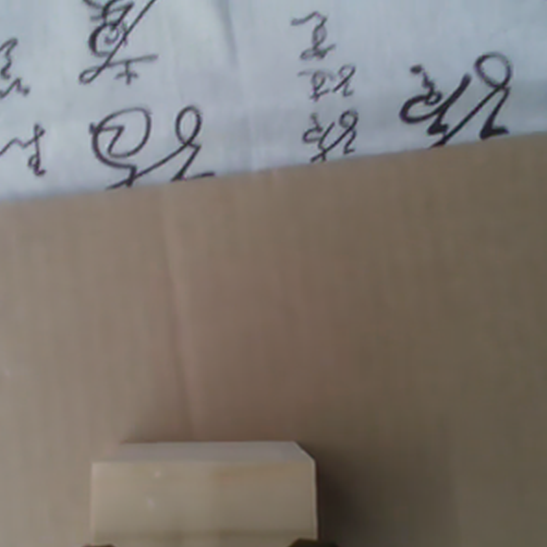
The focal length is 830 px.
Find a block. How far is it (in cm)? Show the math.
Pixel: (202, 503)
Edges: (90, 516), (314, 509)
Size in pixels = √((314 − 90)² + (516 − 509)²) = 224 px
Physical size ≈ 5.1 cm
Depth = focal length × physical size ÷ size in pixels = 830 × 5.1 ÷ 224 = 18.9 cm
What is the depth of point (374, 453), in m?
0.283
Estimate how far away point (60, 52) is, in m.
0.295
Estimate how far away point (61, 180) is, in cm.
29.0
